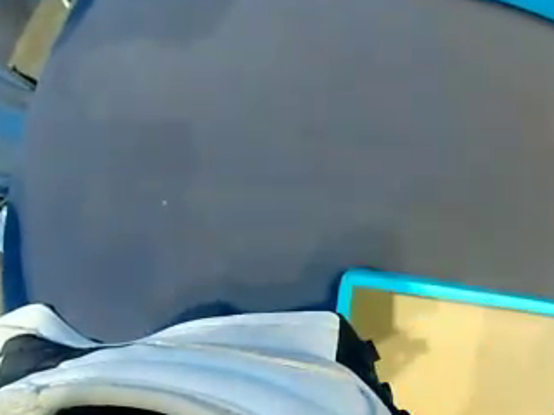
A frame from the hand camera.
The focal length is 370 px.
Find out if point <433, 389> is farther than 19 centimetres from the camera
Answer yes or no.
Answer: yes
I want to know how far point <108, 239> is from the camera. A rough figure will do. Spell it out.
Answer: forty-eight centimetres
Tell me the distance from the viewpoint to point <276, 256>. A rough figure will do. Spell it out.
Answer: forty-one centimetres
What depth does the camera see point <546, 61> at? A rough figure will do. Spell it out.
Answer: thirty-seven centimetres
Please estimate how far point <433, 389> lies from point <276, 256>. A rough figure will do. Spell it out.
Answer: twenty-four centimetres
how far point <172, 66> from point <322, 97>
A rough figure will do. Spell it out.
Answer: twenty-three centimetres
